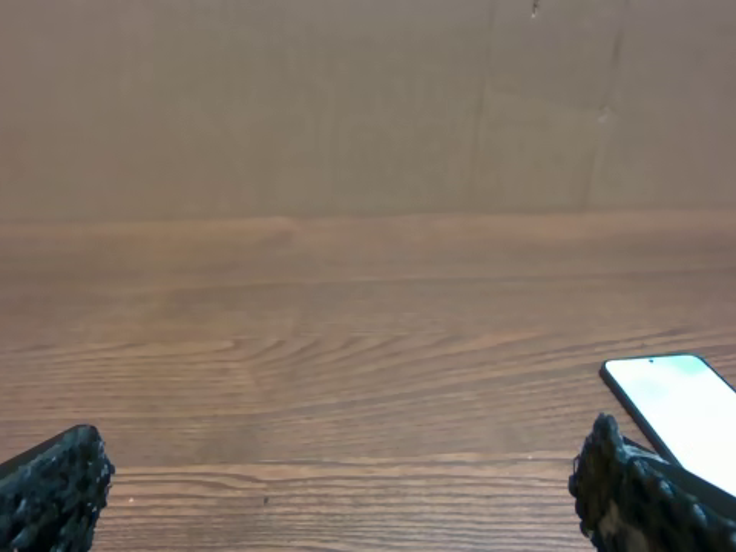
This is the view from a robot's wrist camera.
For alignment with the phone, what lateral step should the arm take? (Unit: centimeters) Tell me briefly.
22.0 centimetres to the right, roughly.
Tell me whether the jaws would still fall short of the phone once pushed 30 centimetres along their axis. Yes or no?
no
